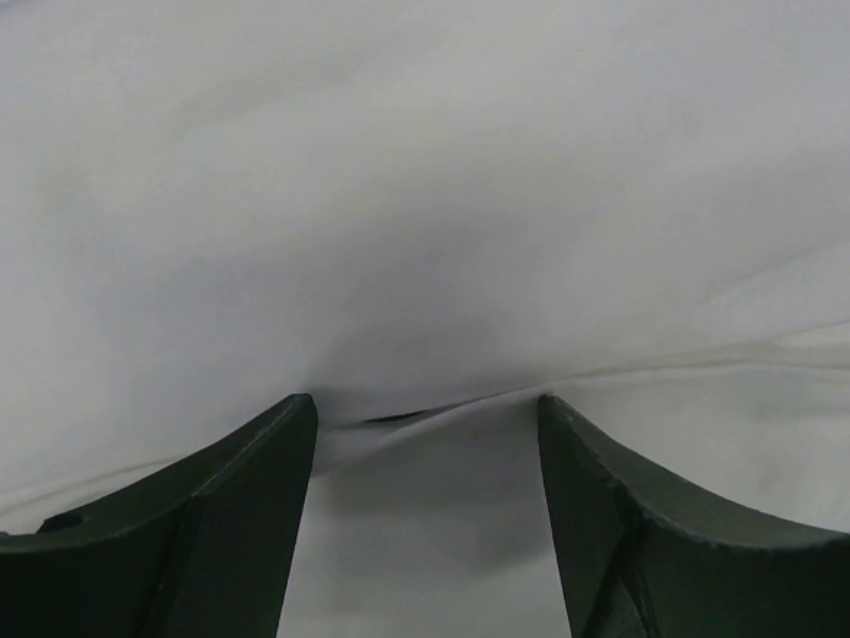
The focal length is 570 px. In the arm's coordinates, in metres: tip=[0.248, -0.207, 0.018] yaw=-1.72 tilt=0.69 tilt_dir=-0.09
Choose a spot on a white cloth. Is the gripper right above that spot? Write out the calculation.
White cloth: at (380, 188)
Where the gripper would land: (427, 400)
Gap right in the picture ≈ -0.012 m
Gap up in the picture ≈ 0.057 m
Picture right, in the arm's axes = (cos(yaw), sin(yaw)) = (cos(-1.72), sin(-1.72)) = (-0.149, -0.989)
Picture up, in the arm's axes = (-sin(yaw), cos(yaw)) = (0.989, -0.149)
Move = gap right × picture right + gap up × picture up = -0.012 × (-0.149, -0.989) + 0.057 × (0.989, -0.149) = (0.058, 0.003) m
New position = tip + move = (0.248, -0.207) + (0.058, 0.003) = (0.306, -0.204) m
Length of the move = √(0.058² + 0.003²) = 0.058 m
Lined up (within 0.02 m)? 0.058 ≥ 0.02, so no
